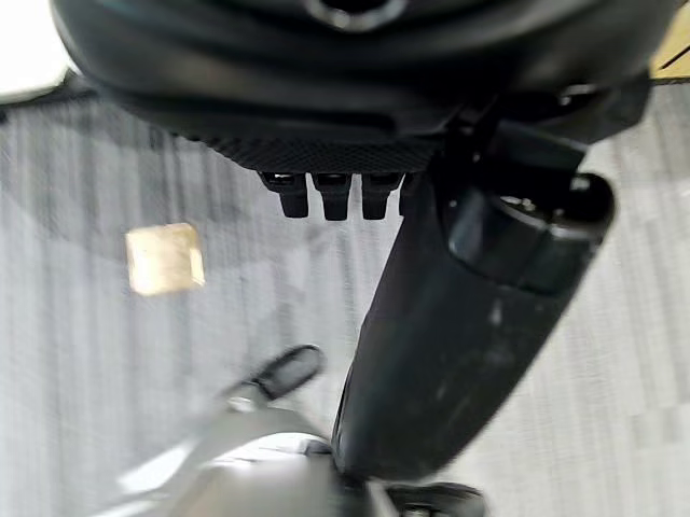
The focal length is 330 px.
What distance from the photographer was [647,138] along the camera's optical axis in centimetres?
70.0

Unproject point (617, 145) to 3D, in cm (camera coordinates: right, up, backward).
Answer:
(54.2, 26.8, -69.3)

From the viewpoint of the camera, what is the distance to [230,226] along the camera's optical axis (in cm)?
60.9

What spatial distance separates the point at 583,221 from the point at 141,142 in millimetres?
749

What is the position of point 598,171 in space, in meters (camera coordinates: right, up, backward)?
(0.497, 0.210, -0.686)

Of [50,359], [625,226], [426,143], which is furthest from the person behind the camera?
[625,226]

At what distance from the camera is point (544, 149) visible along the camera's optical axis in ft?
0.156

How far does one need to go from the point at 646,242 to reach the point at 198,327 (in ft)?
2.960

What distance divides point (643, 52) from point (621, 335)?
0.803m

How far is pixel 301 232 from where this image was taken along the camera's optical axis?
0.619 m

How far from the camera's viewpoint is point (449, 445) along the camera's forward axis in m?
0.070

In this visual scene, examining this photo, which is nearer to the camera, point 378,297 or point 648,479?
point 378,297

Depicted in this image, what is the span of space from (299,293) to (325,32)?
581mm

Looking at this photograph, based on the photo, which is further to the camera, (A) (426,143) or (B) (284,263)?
(B) (284,263)

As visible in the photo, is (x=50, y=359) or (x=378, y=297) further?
(x=50, y=359)

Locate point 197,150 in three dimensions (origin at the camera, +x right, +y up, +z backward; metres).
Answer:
(-0.305, 0.229, -0.616)

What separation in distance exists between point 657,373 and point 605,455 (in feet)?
0.640

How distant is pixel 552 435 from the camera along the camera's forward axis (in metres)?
0.632

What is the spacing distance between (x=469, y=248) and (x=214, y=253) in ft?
2.040

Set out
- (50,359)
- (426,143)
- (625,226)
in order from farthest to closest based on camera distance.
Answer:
1. (625,226)
2. (50,359)
3. (426,143)

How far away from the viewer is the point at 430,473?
77 millimetres

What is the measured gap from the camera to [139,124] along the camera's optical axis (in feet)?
2.006

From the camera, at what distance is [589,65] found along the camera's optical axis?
0.040 m
